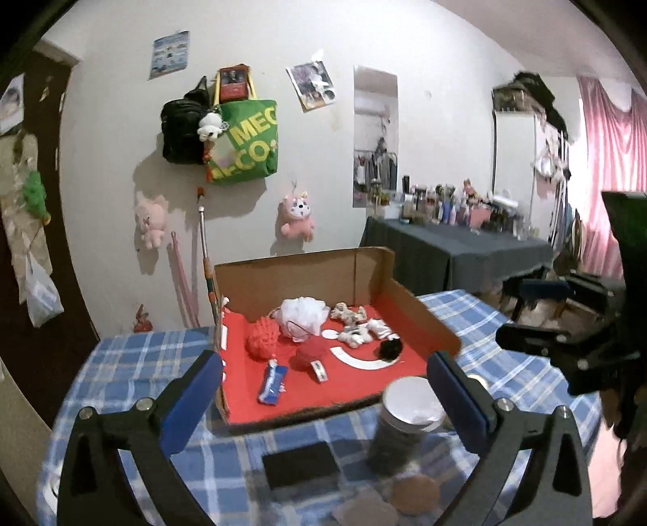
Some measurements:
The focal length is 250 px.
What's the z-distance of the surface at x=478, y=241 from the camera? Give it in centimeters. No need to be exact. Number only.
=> 103
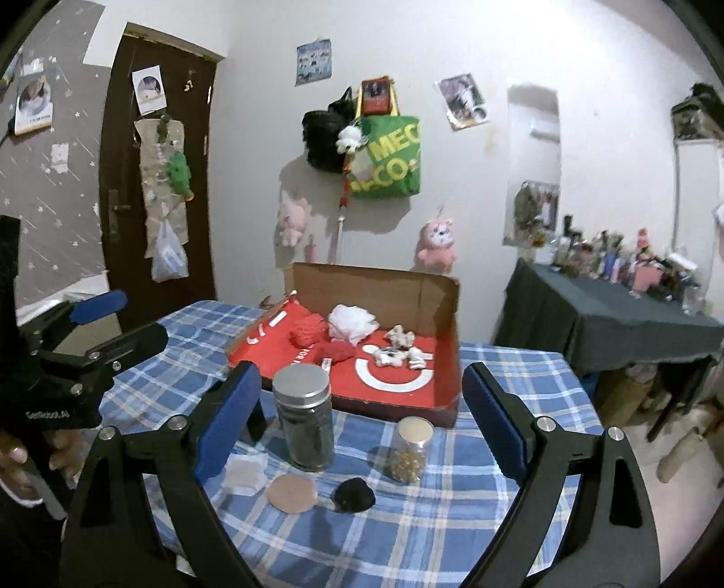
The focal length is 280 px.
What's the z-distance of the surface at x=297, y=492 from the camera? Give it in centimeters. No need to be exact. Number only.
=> 24
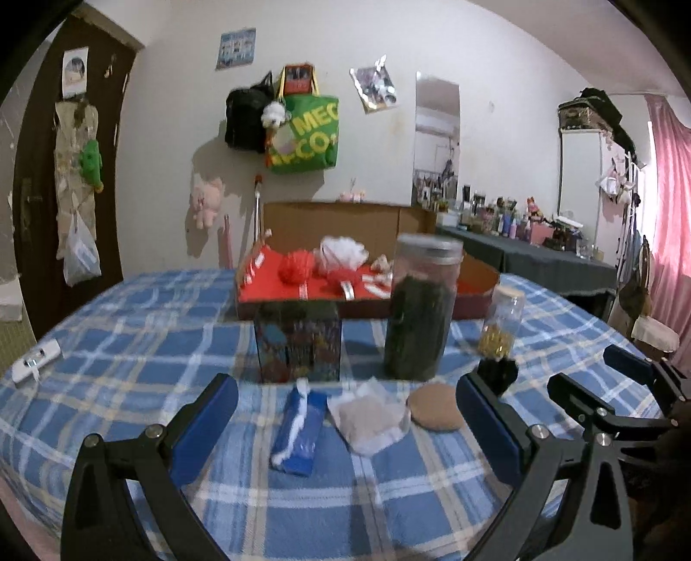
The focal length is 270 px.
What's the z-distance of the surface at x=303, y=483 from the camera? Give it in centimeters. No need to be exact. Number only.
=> 13
